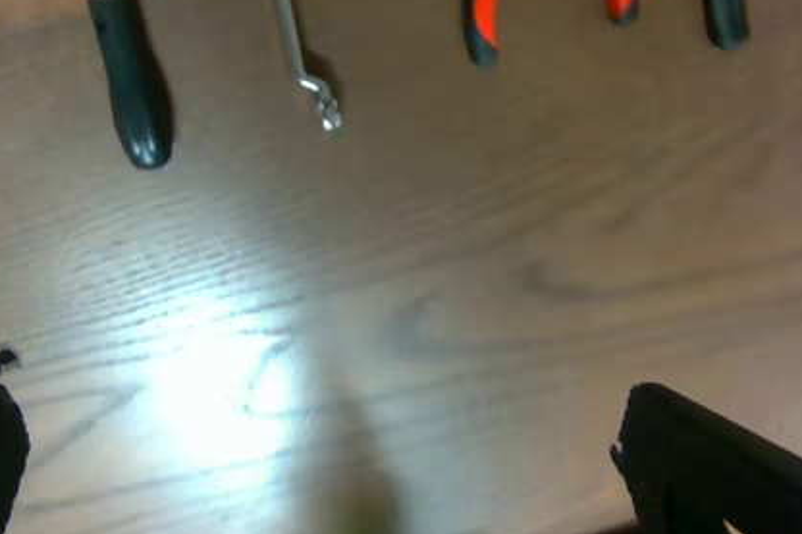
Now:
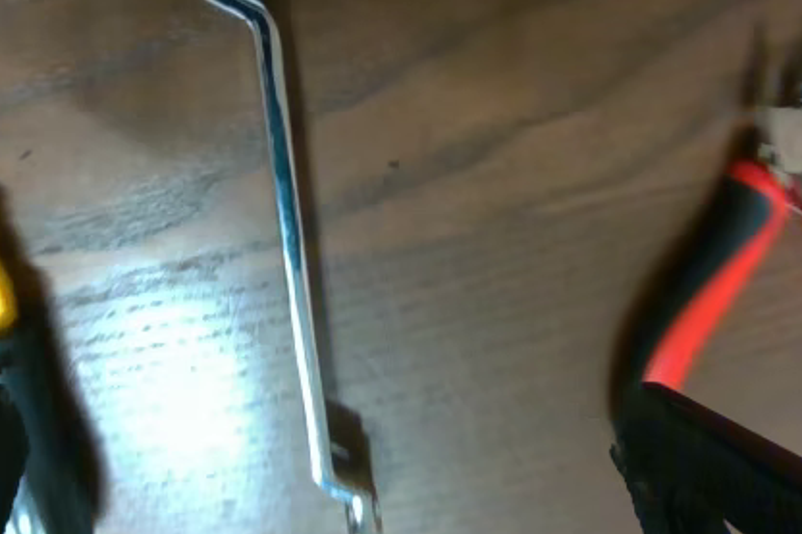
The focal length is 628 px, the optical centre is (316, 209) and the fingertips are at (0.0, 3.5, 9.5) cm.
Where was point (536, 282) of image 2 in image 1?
out of view
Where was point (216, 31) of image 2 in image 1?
out of view
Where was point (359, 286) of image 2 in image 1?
out of view
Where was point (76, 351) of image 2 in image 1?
[153, 19]
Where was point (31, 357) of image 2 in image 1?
[131, 11]
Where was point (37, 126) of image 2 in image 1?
out of view
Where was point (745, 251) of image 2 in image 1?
out of view
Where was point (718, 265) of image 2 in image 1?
out of view
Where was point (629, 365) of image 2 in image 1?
[468, 7]
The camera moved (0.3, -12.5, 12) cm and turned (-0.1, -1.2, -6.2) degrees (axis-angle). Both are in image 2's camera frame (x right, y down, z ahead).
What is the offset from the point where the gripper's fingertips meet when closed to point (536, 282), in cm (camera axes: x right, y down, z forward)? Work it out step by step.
In image 1: out of view, so can't triangulate
Depth by eye ≈ 15.7 cm
Right of the camera = (x - centre x) * depth / focal length = (536 - 316) * 15.7 / 628 = 5.5 cm
Down from the camera = (y - centre y) * depth / focal length = (282 - 209) * 15.7 / 628 = 1.8 cm
Offset = (right, down, depth) - fingertips = (5.5, 1.8, 15.7) - (0.0, 3.5, 9.5) = (5.5, -1.7, 6.2) cm
Between the fingers? no
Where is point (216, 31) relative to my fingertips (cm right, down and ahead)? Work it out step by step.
In image 1: out of view, so can't triangulate
Depth by eye ≈ 13.4 cm
Right of the camera = (x - centre x) * depth / focal length = (216 - 316) * 13.4 / 628 = -2.1 cm
Down from the camera = (y - centre y) * depth / focal length = (31 - 209) * 13.4 / 628 = -3.8 cm
Offset = (right, down, depth) - fingertips = (-2.1, -3.8, 13.4) - (0.0, 3.5, 9.5) = (-2.1, -7.3, 3.9) cm
Between the fingers? no
